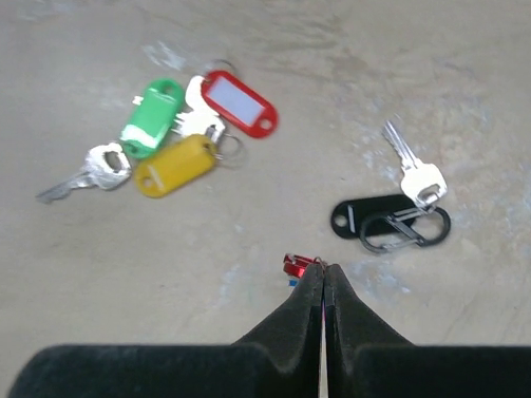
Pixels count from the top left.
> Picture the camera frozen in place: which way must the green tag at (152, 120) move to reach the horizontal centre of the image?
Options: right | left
right
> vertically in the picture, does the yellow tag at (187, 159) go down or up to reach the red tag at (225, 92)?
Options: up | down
up
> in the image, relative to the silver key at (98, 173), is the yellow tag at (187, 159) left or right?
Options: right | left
right
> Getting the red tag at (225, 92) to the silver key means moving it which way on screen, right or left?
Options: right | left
left
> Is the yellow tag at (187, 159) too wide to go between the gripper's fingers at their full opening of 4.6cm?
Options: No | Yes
No
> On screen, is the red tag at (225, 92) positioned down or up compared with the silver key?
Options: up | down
up
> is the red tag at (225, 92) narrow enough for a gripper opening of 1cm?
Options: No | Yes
No
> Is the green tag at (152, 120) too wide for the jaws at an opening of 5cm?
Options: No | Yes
No
